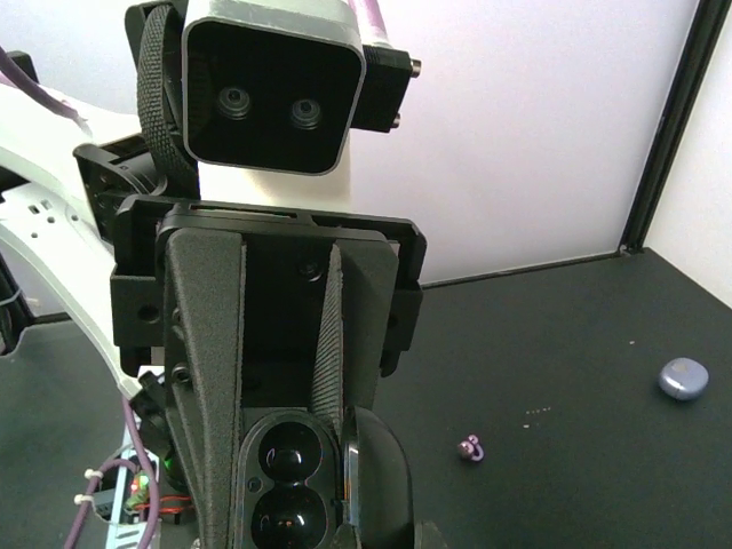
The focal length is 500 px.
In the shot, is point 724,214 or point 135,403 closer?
point 135,403

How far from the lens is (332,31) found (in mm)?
121

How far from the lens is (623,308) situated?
72.5 cm

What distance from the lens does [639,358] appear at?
0.641m

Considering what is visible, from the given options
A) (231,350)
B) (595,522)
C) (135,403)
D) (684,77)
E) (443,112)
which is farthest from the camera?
(684,77)

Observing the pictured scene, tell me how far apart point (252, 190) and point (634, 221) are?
90.0 cm

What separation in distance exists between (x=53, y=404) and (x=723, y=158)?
37.97 inches

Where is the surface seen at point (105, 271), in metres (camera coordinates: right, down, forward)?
(-0.212, -0.002, 0.406)

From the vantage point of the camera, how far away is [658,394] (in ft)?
1.932

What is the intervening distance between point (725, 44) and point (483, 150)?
37.2cm

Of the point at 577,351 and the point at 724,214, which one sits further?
the point at 724,214

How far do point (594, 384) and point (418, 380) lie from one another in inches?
8.59

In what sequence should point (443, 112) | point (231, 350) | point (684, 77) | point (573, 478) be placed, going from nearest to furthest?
point (231, 350), point (573, 478), point (443, 112), point (684, 77)

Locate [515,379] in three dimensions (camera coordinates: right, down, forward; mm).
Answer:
(186, 130, 612)

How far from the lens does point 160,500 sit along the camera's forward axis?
462mm

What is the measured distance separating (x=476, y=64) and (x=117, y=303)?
63.0 centimetres

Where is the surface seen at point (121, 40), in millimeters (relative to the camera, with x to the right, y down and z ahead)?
(-281, -270, 573)

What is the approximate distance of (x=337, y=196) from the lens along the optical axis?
0.162m

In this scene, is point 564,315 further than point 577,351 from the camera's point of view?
Yes

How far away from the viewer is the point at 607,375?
61.6 centimetres

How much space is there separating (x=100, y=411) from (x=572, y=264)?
0.722 meters

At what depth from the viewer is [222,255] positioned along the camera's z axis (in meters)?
0.128

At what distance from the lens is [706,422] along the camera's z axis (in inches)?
21.82
